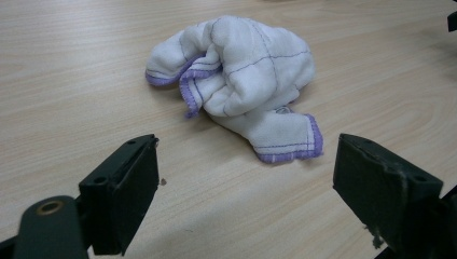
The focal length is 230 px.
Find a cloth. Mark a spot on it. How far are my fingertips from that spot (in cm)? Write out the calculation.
Where the fingertips would meet: at (248, 145), depth ≈ 11.4 cm
Cloth: at (243, 81), depth ≈ 15.2 cm
Ahead = object depth - fingertip depth = 15.2 - 11.4 = 3.8 cm
Right of the fingertips ≈ 0.0 cm
Down from the fingertips ≈ -3.9 cm
Distance = sqrt(ahead^2 + right^2 + down^2) = sqrt(3.8^2 + 0.0^2 + (-3.9)^2) = 5.4 cm
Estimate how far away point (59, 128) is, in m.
0.155
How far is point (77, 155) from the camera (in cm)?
14.5
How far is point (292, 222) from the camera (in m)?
0.142
